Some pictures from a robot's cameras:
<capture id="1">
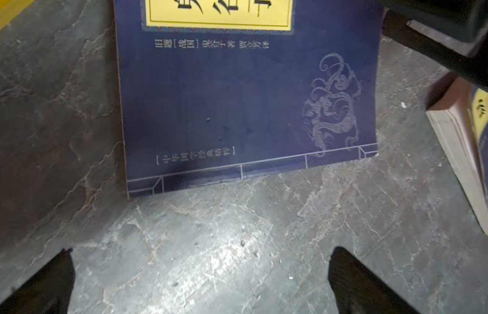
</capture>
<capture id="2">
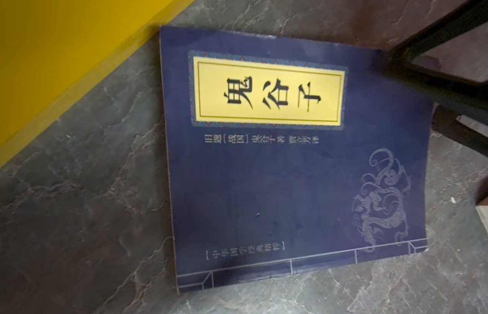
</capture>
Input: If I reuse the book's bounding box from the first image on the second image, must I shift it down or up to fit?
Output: down
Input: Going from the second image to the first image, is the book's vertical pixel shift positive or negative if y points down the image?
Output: negative
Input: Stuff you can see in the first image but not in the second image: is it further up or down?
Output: down
